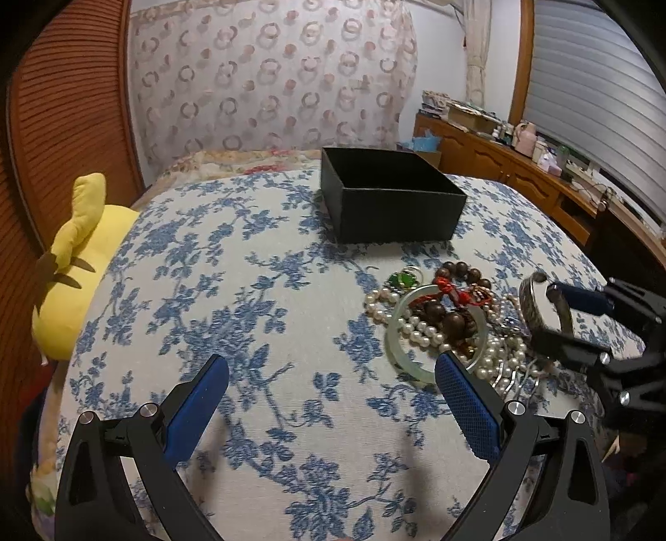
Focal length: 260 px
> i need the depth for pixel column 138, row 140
1.438 meters.
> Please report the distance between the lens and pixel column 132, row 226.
0.251 meters.
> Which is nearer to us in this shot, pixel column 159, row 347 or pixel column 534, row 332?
Pixel column 534, row 332.
